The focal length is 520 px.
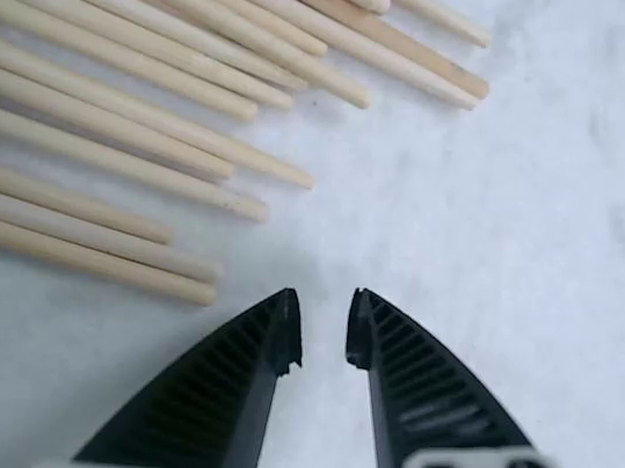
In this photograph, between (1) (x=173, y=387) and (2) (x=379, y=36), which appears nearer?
(1) (x=173, y=387)

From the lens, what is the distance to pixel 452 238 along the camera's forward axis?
15.9 centimetres

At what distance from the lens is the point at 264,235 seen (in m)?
0.146

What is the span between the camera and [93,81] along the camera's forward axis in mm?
132

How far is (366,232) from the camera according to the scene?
152mm

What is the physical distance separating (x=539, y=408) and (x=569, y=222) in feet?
0.200

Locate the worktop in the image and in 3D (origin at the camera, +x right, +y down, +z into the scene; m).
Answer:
(560, 181), at (0.081, -0.017, 0.168)

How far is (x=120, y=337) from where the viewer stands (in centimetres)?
13.6

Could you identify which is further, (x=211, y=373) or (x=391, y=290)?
(x=391, y=290)

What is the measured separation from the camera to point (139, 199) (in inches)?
5.46

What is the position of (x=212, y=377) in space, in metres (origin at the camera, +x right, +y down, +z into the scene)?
(-0.019, 0.028, 0.101)

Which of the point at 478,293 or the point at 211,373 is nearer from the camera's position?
the point at 211,373

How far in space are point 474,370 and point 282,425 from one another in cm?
6.2

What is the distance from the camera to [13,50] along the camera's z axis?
0.129m

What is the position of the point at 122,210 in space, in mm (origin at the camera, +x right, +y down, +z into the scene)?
(-48, -6, 136)

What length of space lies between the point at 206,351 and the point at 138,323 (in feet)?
0.121

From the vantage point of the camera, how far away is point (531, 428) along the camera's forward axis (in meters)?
0.164

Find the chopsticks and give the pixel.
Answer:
[97,124]

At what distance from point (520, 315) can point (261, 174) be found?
92 millimetres
